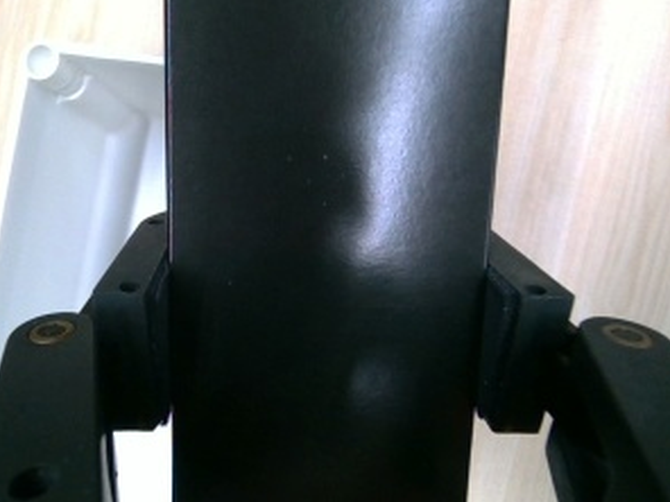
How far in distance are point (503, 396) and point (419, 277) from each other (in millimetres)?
24

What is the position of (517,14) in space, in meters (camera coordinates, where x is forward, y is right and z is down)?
(0.292, 0.103, -0.135)

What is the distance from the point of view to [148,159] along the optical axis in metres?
0.293

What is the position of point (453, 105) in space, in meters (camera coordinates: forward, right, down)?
(0.085, 0.020, -0.024)

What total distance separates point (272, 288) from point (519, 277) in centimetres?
4.2

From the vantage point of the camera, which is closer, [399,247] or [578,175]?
[399,247]

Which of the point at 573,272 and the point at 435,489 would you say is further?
the point at 573,272

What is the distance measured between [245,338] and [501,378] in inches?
1.74

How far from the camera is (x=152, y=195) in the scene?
293 mm

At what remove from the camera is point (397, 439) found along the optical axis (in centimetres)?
9.2

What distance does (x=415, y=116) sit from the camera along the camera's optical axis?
0.084m

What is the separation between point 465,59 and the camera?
84 millimetres

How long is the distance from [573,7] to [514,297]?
274mm

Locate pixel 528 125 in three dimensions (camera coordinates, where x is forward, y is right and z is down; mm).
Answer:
(291, 108, -71)

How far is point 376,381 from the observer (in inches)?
3.54

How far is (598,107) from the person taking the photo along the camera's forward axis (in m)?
0.291

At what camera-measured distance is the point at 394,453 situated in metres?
0.092

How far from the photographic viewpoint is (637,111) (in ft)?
0.953

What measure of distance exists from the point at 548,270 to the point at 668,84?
12.0cm

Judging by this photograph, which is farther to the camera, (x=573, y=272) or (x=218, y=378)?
(x=573, y=272)

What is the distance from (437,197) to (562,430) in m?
0.042
